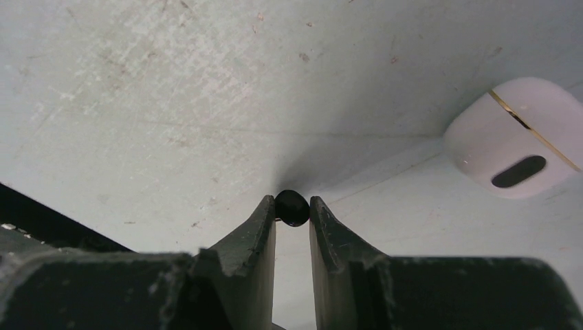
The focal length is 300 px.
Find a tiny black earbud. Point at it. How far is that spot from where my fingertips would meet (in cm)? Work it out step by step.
Where the fingertips would meet: pixel (292, 201), depth ~ 14.9 cm
Tiny black earbud: pixel (292, 206), depth ~ 14.3 cm
Ahead = object depth - fingertip depth = 14.3 - 14.9 = -0.6 cm
Right of the fingertips ~ 0.0 cm
Down from the fingertips ~ 0.2 cm
Distance = sqrt(ahead**2 + right**2 + down**2) = sqrt((-0.6)**2 + 0.0**2 + 0.2**2) = 0.6 cm
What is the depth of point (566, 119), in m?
0.100
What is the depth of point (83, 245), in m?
0.195
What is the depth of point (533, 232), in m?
0.177
